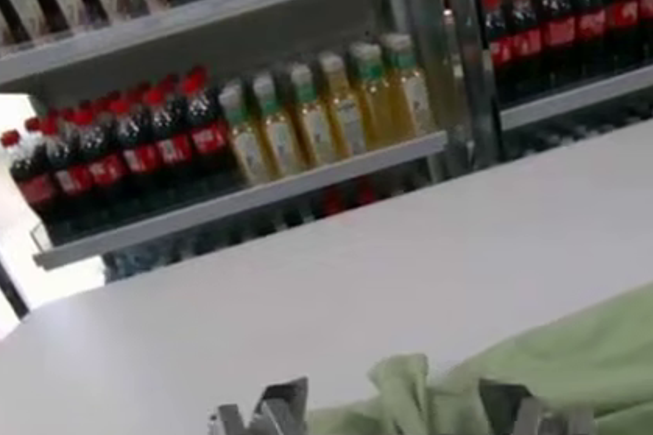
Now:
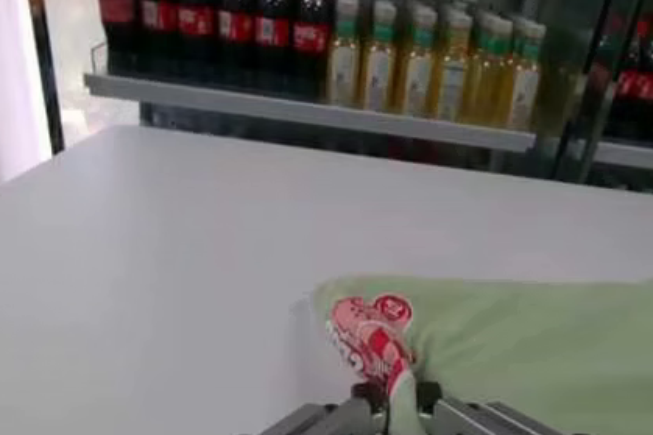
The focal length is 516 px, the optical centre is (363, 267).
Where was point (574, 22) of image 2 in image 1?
[429, 22]
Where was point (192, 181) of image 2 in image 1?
[101, 335]
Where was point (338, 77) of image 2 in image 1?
[249, 160]
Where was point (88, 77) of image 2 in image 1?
[37, 257]
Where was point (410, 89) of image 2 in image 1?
[315, 142]
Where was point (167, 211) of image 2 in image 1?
[78, 375]
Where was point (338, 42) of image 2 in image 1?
[236, 131]
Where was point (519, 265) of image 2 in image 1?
[390, 292]
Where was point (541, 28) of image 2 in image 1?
[407, 38]
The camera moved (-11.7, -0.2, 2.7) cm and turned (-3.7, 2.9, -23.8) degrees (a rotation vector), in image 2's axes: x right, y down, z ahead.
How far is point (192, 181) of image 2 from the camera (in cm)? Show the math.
Same point in image 1: (101, 335)
Lens distortion: small
Without the rotation = (101, 335) rotated by (3.7, -2.9, 23.8) degrees = (69, 184)
Disparity in x = 69 - 192 = -123 px
Pixels from centre = 69 - 363 = -294 px
Depth = (focal length * move right - pixels from centre * move ahead) / disparity = (516 * (-11.7) - (-294) * 2.7) / (-123) = (-6037.2 - (-793.8)) / (-123) = -5243.4 / (-123) = 42.6 cm
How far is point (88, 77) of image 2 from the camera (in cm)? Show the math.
Same point in image 1: (37, 257)
Lens distortion: small
Without the rotation = (37, 257) rotated by (3.7, -2.9, 23.8) degrees = (36, 81)
Disparity in x = 36 - 88 = -52 px
Pixels from centre = 36 - 363 = -327 px
Depth = (focal length * move right - pixels from centre * move ahead) / disparity = (516 * (-11.7) - (-327) * 2.7) / (-52) = (-6037.2 - (-882.9)) / (-52) = -5154.3 / (-52) = 99.1 cm
